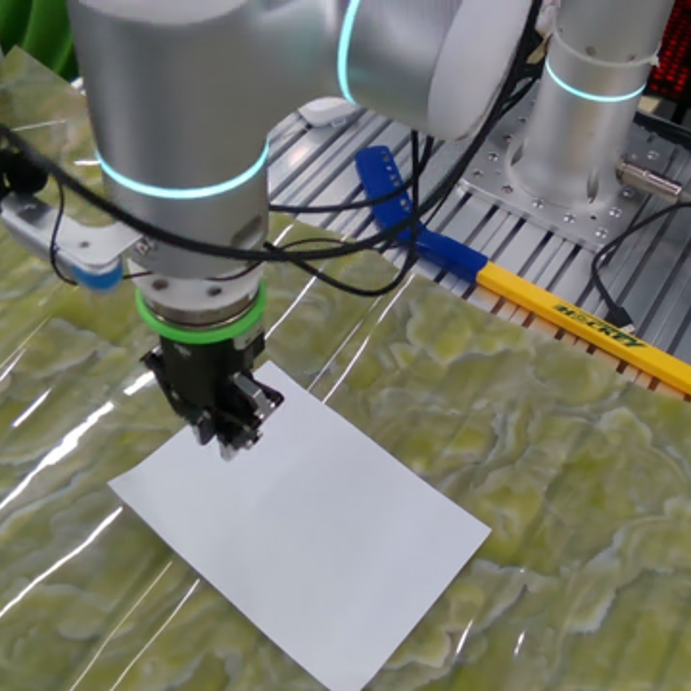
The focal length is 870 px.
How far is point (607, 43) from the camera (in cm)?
95.7
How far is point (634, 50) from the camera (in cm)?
96.6
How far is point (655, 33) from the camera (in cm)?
96.1
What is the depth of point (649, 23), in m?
0.943
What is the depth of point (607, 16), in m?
0.936
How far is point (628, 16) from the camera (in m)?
0.930
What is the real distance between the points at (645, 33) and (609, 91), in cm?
7.8
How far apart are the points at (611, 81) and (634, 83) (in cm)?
3.2
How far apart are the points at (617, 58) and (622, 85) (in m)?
0.040
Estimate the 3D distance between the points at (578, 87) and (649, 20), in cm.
11.0
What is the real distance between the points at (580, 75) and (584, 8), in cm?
7.7
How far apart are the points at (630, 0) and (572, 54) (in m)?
0.092
